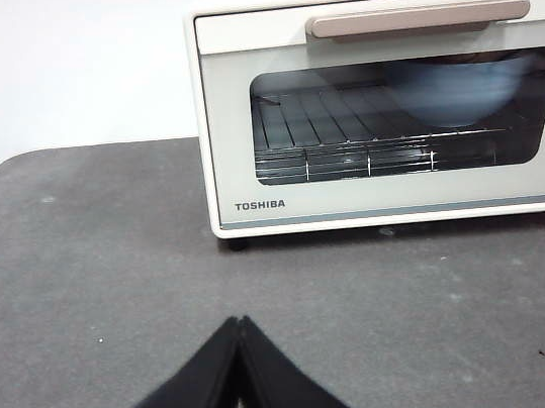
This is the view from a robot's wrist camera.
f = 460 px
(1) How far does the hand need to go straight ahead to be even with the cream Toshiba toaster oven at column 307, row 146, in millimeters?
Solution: 256
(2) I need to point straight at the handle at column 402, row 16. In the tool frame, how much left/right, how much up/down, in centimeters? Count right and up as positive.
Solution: [10.4, 10.1]
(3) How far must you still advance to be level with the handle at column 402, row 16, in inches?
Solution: 8.7
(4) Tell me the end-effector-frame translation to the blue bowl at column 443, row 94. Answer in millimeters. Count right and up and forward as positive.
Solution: [150, 52, 250]
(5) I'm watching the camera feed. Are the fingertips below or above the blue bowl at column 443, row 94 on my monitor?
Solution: Below
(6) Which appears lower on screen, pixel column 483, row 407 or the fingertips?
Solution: Pixel column 483, row 407
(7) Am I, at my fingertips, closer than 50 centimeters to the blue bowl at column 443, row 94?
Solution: Yes
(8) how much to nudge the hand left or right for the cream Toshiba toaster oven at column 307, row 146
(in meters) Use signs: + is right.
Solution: 0.053
